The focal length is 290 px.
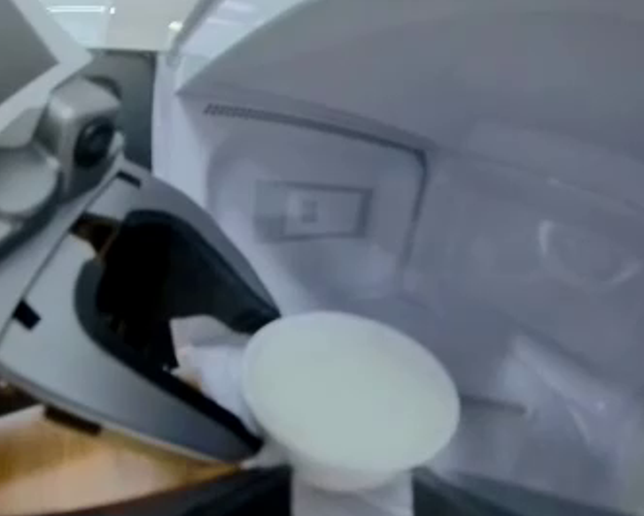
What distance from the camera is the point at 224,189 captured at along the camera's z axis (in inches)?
8.21

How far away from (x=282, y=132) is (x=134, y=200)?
0.440 ft

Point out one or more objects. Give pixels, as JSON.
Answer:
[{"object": "white bowl", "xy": [354, 392]}]

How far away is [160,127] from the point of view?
0.17 m

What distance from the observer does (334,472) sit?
0.276 feet

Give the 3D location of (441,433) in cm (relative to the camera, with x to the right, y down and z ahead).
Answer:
(4.7, 6.7, 9.4)

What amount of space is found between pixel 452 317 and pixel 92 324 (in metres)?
0.32

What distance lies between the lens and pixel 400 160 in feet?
0.98

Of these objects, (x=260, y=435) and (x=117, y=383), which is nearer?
(x=117, y=383)

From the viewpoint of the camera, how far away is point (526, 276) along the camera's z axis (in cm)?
25.2

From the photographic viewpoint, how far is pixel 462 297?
0.31 meters

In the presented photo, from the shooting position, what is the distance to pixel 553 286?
0.753 ft

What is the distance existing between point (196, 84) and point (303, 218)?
0.512ft

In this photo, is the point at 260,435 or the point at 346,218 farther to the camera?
the point at 346,218

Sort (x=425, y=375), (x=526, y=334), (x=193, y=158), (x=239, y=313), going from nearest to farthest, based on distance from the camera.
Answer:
1. (x=425, y=375)
2. (x=239, y=313)
3. (x=193, y=158)
4. (x=526, y=334)

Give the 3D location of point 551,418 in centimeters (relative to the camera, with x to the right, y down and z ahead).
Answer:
(18.2, 11.8, 16.5)

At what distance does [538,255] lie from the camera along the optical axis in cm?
24.1

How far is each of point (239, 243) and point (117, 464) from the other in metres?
0.19
